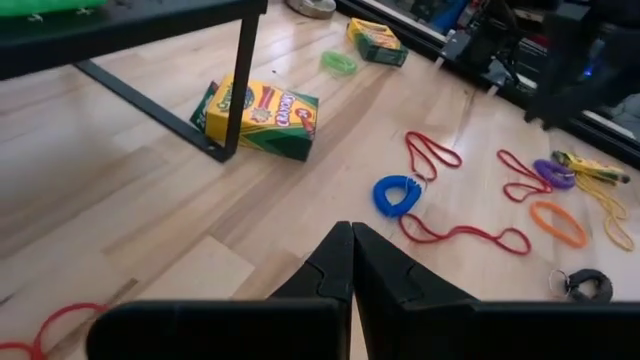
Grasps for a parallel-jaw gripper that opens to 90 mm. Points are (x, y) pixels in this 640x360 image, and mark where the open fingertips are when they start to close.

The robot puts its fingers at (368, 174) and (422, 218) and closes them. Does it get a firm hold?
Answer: Yes

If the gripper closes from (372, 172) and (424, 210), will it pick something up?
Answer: Yes

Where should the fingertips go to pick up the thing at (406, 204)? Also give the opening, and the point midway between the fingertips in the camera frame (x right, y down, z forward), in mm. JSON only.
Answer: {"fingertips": [[370, 175], [420, 215]], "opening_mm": 61, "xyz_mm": [69, 11, 310]}

